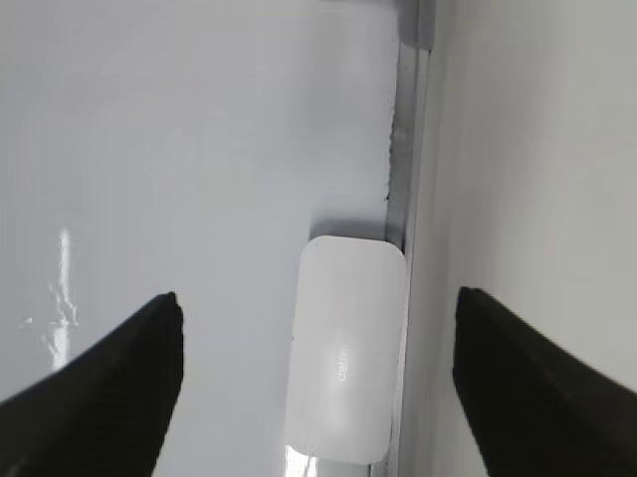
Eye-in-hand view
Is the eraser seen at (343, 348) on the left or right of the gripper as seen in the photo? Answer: Right
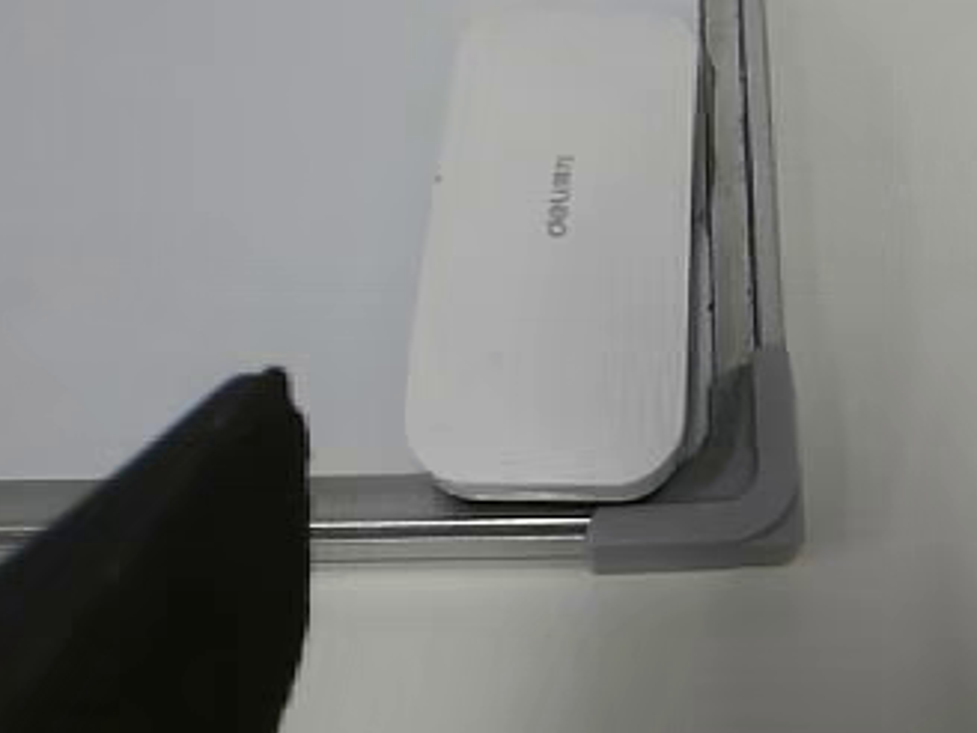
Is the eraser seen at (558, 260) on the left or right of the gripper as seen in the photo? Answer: Left
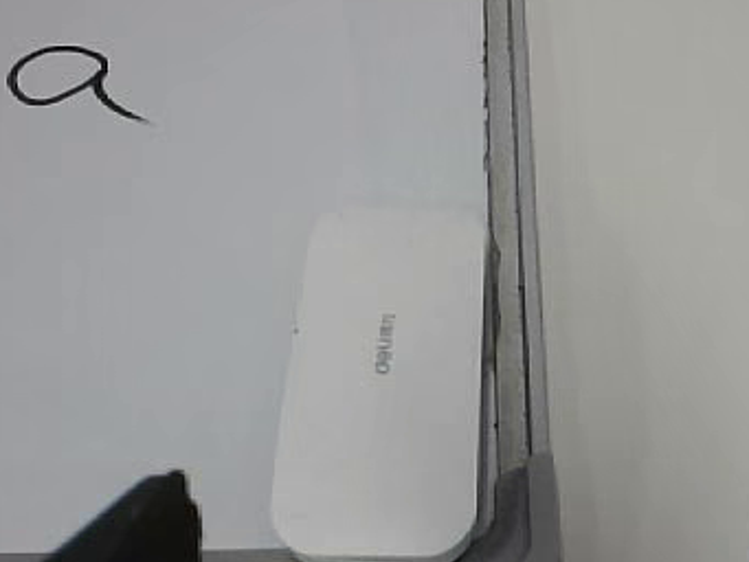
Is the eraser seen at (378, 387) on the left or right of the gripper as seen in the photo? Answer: Left
